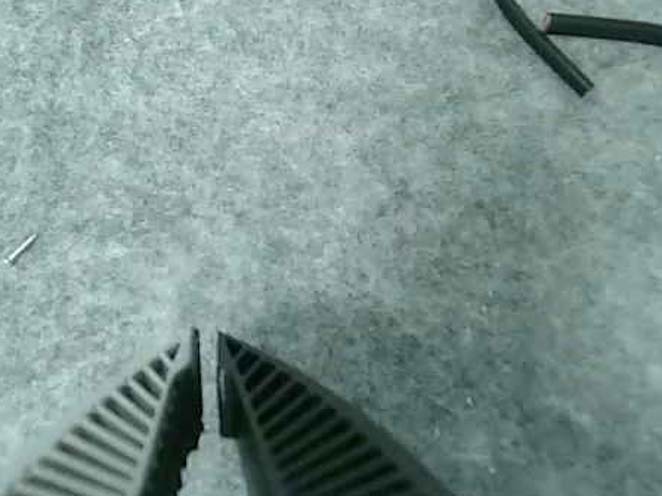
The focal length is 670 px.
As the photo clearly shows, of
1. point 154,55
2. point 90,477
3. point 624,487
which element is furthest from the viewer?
point 154,55

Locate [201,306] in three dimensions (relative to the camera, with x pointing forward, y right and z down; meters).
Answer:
(0.157, -0.031, 0.014)

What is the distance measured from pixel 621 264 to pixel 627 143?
3.1 cm

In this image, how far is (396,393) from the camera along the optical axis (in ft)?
0.51

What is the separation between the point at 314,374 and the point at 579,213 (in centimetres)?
7.5

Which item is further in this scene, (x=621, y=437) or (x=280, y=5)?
(x=280, y=5)

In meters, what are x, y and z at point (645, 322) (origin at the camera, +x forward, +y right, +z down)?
(0.162, 0.072, 0.017)

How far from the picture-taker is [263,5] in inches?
7.05

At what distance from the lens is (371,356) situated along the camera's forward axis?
156mm

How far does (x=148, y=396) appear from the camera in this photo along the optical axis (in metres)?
0.10

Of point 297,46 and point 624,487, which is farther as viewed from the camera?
point 297,46

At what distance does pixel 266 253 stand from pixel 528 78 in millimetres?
82

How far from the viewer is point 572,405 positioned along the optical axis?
156 mm

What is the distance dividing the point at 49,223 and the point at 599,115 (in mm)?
141

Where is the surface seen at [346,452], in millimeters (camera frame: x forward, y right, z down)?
(92, 2, 28)

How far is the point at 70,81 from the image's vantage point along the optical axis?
17.1 cm

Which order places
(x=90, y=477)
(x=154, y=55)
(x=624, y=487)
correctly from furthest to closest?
(x=154, y=55) → (x=624, y=487) → (x=90, y=477)

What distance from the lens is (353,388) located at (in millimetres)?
154

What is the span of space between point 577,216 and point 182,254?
0.10 meters

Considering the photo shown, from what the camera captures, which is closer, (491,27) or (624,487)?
(624,487)

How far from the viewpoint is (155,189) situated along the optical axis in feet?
0.54

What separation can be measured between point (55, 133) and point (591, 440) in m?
0.15

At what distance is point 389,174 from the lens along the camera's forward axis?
0.552 feet
